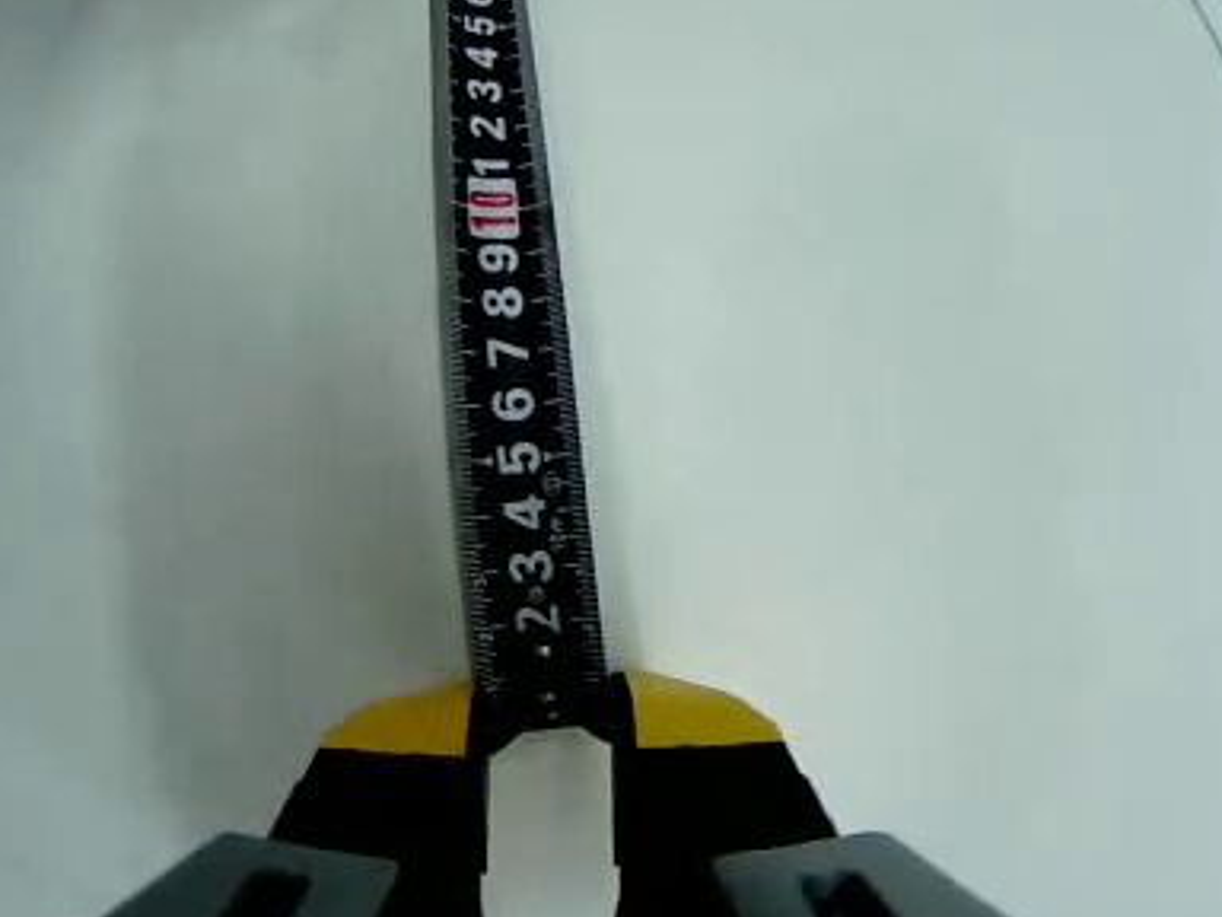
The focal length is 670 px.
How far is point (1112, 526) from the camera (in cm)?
12.3
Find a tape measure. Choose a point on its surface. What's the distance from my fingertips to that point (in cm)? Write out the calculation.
Where the fingertips would meet: pixel (571, 667), depth ≈ 12.5 cm
Tape measure: pixel (517, 444), depth ≈ 11.9 cm
Ahead = object depth − fingertip depth = 11.9 − 12.5 = -0.6 cm
Right of the fingertips ≈ -1.0 cm
Down from the fingertips ≈ -4.7 cm
Total distance = √(ahead² + right² + down²) = √((-0.6)² + (-1.0)² + (-4.7)²) = 4.8 cm
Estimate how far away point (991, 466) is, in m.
0.128
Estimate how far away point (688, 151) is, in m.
0.144
